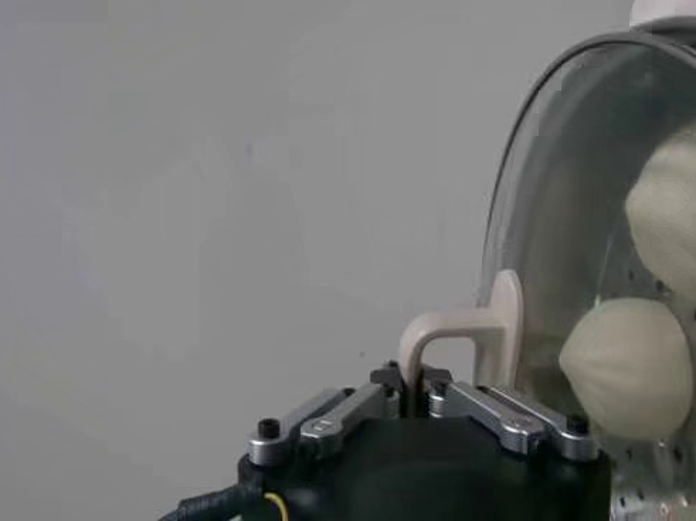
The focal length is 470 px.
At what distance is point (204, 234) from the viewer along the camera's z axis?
53.1cm

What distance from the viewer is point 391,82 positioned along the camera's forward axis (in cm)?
49.5

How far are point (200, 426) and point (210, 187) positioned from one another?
28.0 cm

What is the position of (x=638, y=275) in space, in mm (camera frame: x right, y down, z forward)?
(175, 9, 269)

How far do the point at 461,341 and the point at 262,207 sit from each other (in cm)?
26.8

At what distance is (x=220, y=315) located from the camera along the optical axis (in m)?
0.542

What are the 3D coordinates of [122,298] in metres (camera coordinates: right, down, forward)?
(-0.255, 0.043, 0.547)

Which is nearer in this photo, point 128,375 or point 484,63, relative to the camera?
point 484,63

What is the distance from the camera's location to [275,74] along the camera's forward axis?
50.2cm

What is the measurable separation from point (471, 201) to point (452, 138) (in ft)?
0.233

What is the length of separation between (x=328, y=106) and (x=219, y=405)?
362 mm

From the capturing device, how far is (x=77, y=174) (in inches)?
20.95

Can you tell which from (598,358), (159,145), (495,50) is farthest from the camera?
(159,145)

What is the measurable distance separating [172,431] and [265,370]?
138 millimetres

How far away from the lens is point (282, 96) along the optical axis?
1.655ft

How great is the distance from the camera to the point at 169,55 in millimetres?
507

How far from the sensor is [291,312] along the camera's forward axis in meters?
0.534

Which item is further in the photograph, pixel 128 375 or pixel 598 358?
pixel 128 375

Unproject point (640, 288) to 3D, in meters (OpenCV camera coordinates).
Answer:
(0.176, 0.017, 0.268)

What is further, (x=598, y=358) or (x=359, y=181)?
(x=359, y=181)

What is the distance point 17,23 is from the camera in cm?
51.3

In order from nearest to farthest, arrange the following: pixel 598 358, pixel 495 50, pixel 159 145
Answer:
pixel 598 358, pixel 495 50, pixel 159 145

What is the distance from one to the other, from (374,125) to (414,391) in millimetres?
347
